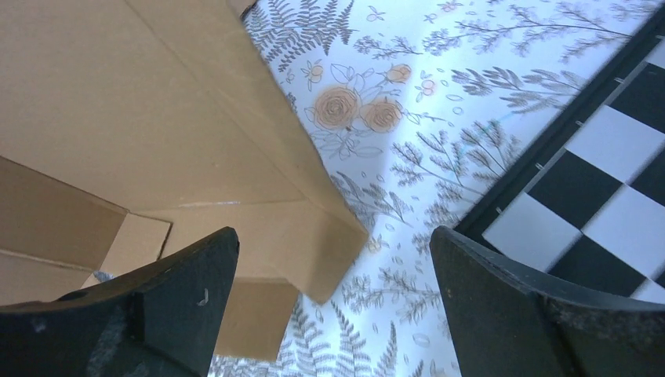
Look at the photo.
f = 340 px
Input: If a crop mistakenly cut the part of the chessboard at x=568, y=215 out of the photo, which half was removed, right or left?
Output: Right
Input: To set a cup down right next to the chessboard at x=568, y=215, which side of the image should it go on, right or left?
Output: Right
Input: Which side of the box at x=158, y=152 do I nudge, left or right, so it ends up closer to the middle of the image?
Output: Left
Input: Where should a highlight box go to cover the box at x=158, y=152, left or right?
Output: Left
